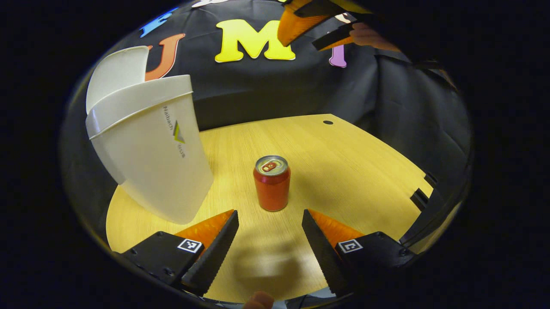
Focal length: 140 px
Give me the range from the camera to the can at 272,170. 19.8 centimetres
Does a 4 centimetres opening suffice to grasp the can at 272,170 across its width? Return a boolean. false
